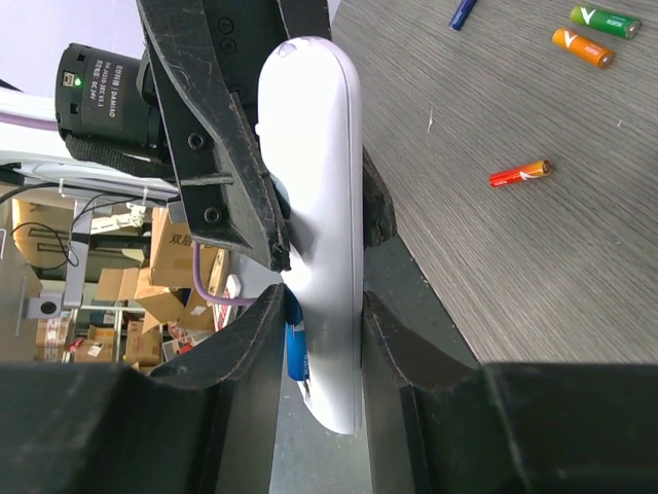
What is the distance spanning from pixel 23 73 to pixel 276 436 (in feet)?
2.089

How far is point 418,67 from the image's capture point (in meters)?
0.395

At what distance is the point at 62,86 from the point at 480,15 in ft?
1.020

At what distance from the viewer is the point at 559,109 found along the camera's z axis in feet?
0.857

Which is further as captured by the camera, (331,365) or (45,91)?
(45,91)

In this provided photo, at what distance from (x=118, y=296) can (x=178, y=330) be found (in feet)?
2.074

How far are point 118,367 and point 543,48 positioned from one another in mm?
329

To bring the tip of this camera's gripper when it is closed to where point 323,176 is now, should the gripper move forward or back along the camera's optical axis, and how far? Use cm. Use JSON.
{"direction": "back", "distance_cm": 5.0}

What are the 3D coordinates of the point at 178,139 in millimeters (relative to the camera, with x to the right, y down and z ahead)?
(-59, -42, 156)

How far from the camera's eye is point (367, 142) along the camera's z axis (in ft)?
1.513

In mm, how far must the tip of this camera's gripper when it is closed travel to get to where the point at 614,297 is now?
176

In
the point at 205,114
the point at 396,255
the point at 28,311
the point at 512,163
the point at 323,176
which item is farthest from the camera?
the point at 28,311

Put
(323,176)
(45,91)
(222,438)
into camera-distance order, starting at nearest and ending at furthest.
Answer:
(222,438)
(323,176)
(45,91)

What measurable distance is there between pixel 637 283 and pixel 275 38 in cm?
21.9

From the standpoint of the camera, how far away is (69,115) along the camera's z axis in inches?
8.44

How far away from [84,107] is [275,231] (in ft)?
0.581

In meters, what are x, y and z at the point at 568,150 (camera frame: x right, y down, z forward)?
(0.151, -0.061, 0.253)

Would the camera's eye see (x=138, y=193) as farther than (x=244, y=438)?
Yes

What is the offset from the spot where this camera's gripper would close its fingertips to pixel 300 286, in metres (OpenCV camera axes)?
(-0.006, -0.006, -0.028)

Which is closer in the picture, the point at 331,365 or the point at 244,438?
the point at 244,438

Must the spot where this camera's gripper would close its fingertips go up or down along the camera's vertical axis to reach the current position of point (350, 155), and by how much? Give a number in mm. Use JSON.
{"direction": "up", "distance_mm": 40}

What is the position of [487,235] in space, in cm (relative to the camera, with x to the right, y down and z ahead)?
(11.8, -0.9, 30.1)

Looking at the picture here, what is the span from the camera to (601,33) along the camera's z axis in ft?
0.794

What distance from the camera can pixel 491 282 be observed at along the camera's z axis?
293 mm

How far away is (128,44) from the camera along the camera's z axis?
57.5cm

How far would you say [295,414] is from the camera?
21.02 inches

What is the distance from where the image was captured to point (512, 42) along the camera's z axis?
0.300 meters
